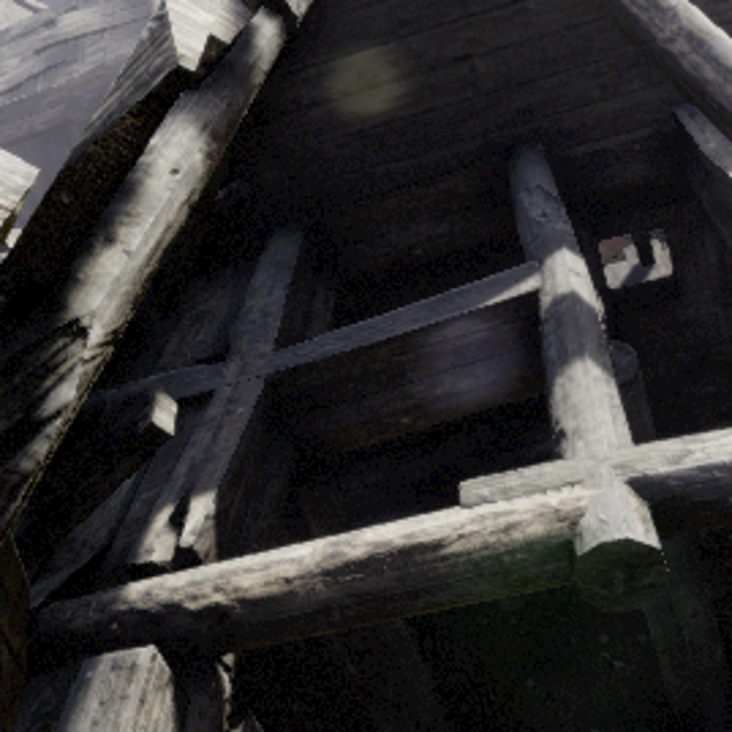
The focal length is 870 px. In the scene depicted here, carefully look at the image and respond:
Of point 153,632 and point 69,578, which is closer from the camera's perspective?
point 153,632

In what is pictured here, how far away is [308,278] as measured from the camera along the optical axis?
771 cm

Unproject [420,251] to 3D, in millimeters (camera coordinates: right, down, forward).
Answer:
(531, -1131, 8248)

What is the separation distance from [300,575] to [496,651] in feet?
20.7

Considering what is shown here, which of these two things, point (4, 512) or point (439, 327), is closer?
point (4, 512)

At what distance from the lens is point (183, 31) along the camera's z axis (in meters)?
1.47

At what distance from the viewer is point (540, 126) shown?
7.58 m

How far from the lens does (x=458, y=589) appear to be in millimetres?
4182

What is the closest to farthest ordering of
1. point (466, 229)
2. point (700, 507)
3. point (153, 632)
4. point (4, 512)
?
point (4, 512) → point (700, 507) → point (153, 632) → point (466, 229)

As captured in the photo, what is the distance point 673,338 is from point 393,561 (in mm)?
5938

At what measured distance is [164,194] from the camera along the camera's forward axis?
219 cm

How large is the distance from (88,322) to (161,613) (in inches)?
119

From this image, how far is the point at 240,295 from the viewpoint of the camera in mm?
7546

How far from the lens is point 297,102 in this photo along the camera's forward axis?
7.68 metres

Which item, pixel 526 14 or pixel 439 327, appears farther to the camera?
pixel 526 14

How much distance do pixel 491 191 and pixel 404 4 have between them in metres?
1.89

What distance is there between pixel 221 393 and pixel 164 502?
1.07 metres

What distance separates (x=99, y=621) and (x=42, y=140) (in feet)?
51.0

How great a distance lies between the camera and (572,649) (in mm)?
9714

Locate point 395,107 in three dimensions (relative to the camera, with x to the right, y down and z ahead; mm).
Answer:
(277, -2367, 7613)

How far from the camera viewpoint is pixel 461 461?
9147 mm

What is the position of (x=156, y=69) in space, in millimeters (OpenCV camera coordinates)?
(-355, -507, 1430)

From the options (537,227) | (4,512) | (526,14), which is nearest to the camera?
(4,512)
